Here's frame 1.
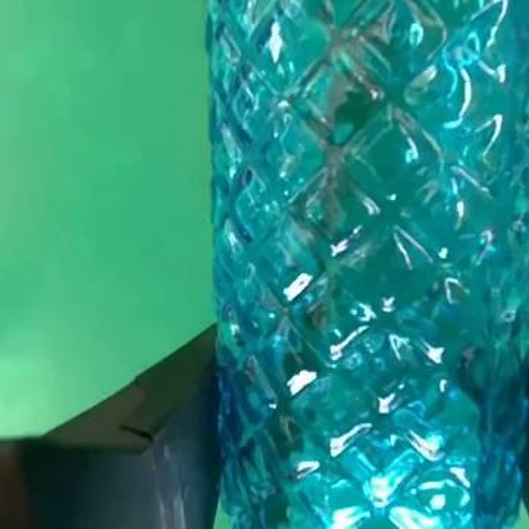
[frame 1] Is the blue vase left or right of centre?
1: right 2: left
1
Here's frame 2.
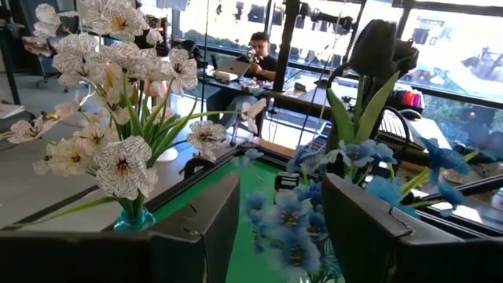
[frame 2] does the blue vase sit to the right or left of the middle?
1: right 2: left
2
